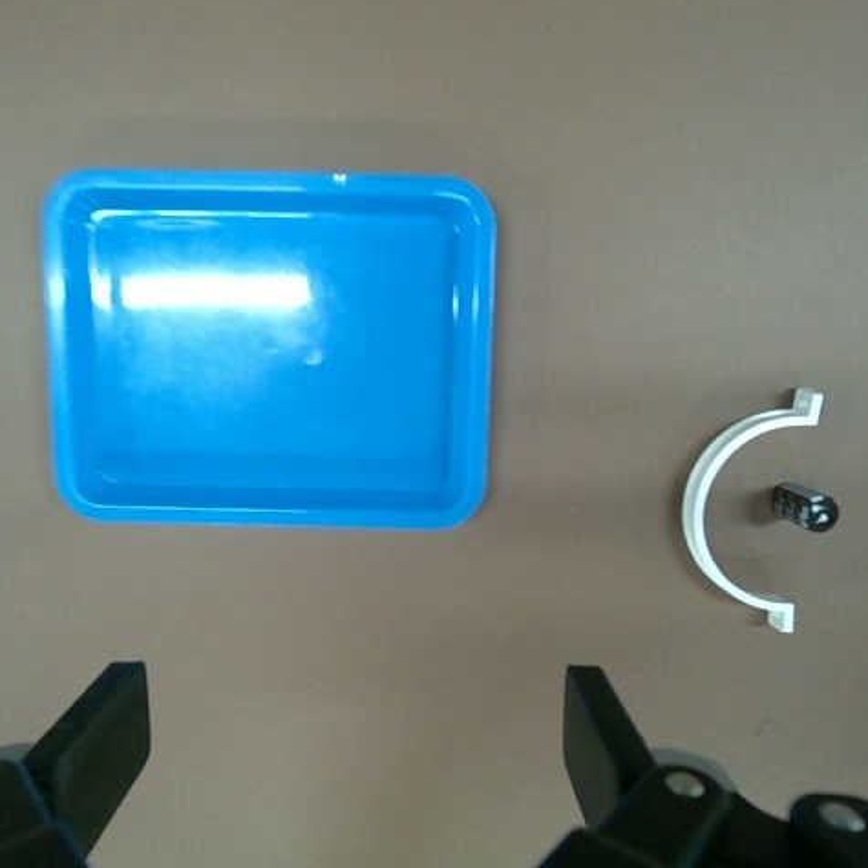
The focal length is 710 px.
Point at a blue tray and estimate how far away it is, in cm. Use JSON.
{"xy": [271, 338], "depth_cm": 55.8}
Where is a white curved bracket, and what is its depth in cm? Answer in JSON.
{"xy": [806, 401], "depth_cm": 55.1}
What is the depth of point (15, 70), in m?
0.527
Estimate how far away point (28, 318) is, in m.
0.554
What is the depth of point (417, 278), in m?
0.552
